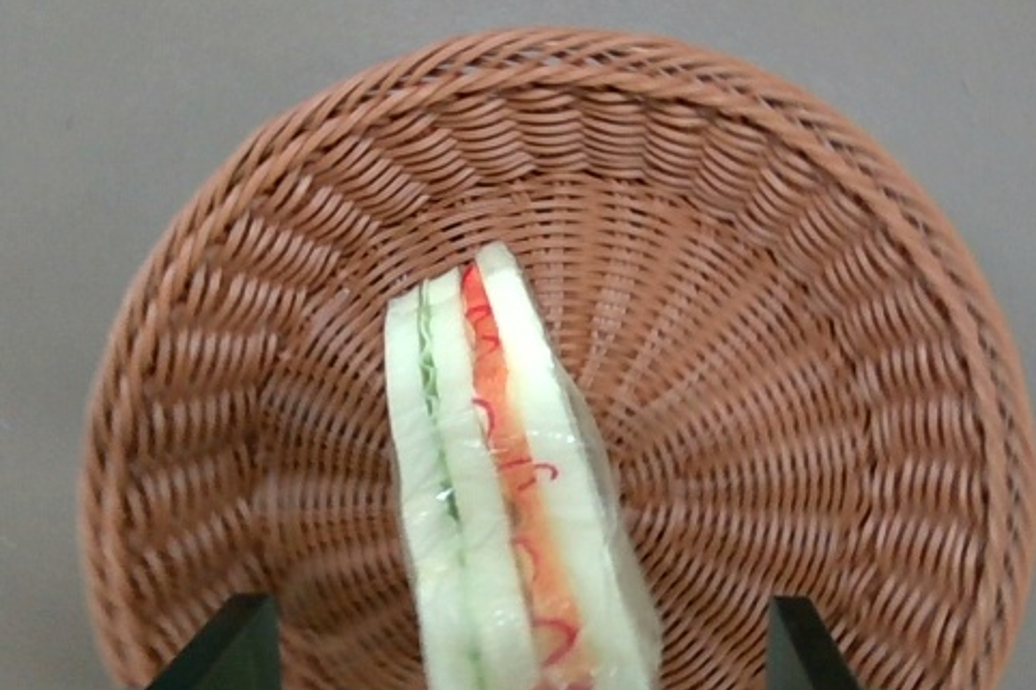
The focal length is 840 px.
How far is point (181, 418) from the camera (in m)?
0.263
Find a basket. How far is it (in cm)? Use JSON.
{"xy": [783, 338], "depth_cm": 29.3}
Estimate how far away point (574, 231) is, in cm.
28.7
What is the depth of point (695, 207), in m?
0.291
